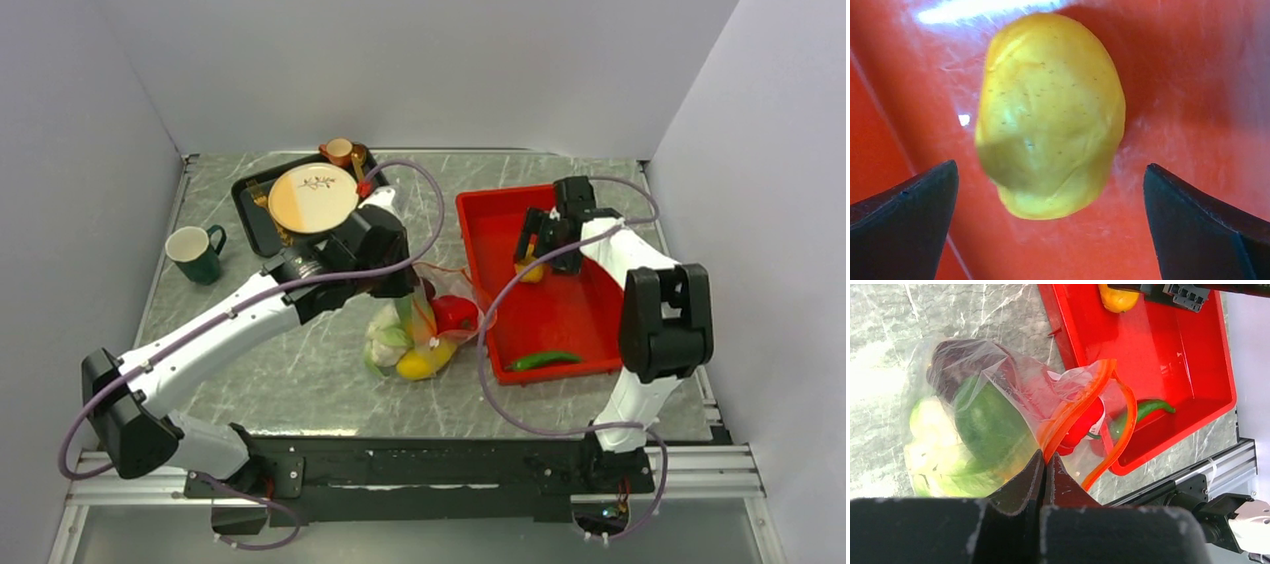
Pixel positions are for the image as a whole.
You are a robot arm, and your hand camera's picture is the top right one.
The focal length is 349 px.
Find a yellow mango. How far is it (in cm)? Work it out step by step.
Position in the image: (1050, 126)
Edge pixels: (1037, 219), (1065, 15)
Size in the image = √((1065 − 1037)² + (219 − 15)²) = 206 px
Real size ≈ 8.6 cm
Distance from the camera = focal length × real size / size in the image = 349 × 8.6 / 206 = 14.6 cm
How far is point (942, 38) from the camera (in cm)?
18.7
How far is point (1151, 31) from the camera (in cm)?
16.0
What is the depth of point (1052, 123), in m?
0.133
